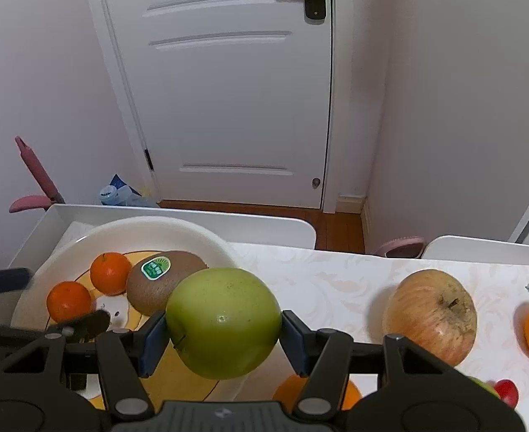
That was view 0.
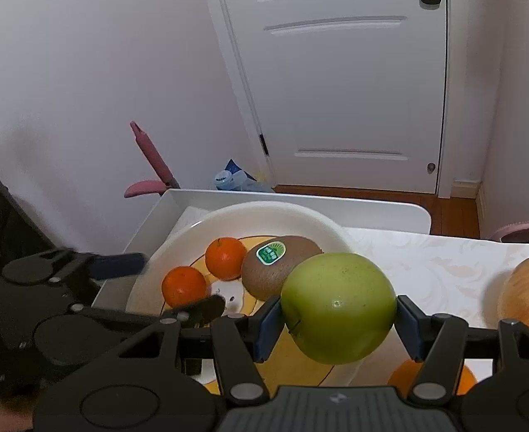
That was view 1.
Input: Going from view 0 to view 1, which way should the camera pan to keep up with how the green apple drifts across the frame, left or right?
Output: right
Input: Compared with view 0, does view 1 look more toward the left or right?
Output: left
